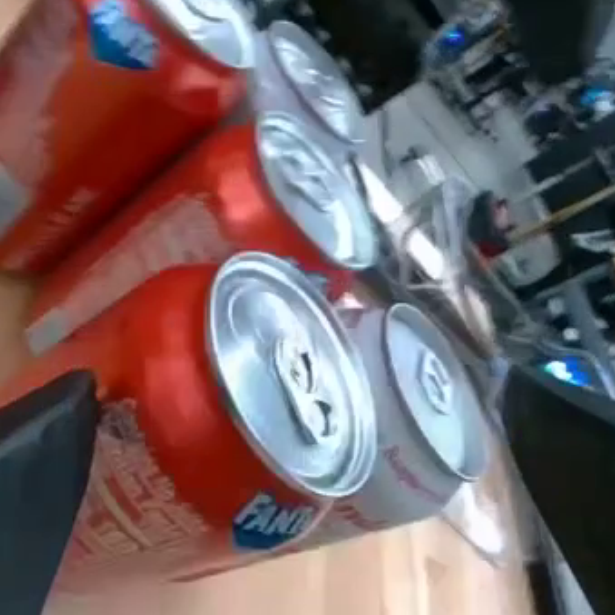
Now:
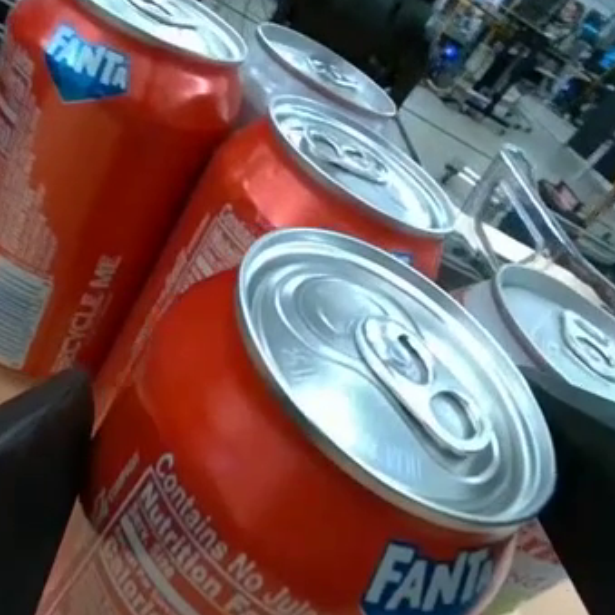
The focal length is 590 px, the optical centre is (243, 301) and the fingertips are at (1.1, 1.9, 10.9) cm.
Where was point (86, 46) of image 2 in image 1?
[125, 20]
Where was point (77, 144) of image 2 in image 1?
[92, 94]
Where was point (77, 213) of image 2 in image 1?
[72, 147]
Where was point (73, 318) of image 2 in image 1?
[39, 227]
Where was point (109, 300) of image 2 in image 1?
[74, 223]
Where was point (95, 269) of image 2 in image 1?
[72, 196]
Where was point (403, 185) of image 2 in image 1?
[343, 216]
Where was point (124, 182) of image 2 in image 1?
[121, 137]
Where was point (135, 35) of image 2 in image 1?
[169, 25]
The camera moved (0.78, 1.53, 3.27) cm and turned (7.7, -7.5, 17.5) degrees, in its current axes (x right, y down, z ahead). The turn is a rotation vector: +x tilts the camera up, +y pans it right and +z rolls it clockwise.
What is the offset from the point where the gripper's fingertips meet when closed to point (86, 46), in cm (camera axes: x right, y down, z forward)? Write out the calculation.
Match in image 1: (125, 20)
Lens distortion: small
Corrected for the turn = (125, 20) rotated by (-7.7, 7.5, -17.5) degrees = (145, 149)
Disparity in y = 149 - 46 = 103 px
Pixels from centre = 149 - 301 = -152 px
Depth = (focal length * move down - pixels from centre * move ahead) / disparity = (590 * 1.53 - (-152) * 3.27) / 103 = (902.7 - (-497.04)) / 103 = 1399.74 / 103 = 13.6 cm
Right of the camera = (x - centre x) * depth / focal length = (86 - 243) * 13.6 / 590 = -3.6 cm
Down from the camera = (y - centre y) * depth / focal length = (46 - 301) * 13.6 / 590 = -5.9 cm
From the fingertips = (right, down, depth) - fingertips = (-3.6, -5.9, 13.6) - (1.1, 1.9, 10.9) = (-4.7, -7.8, 2.7) cm
Between the fingers? no
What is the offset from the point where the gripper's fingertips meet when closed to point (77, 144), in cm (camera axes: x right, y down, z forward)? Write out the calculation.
Match in image 1: (92, 94)
Lens distortion: small
Corrected for the turn = (92, 94) rotated by (-7.7, 7.5, -17.5) degrees = (135, 223)
Disparity in y = 223 - 144 = 79 px
Pixels from centre = 223 - 301 = -78 px
Depth = (focal length * move down - pixels from centre * move ahead) / disparity = (590 * 1.53 - (-78) * 3.27) / 79 = (902.7 - (-255.06)) / 79 = 1157.76 / 79 = 14.7 cm
Right of the camera = (x - centre x) * depth / focal length = (77 - 243) * 14.7 / 590 = -4.1 cm
Down from the camera = (y - centre y) * depth / focal length = (144 - 301) * 14.7 / 590 = -3.9 cm
From the fingertips = (right, down, depth) - fingertips = (-4.1, -3.9, 14.7) - (1.1, 1.9, 10.9) = (-5.2, -5.8, 3.8) cm
Between the fingers? no
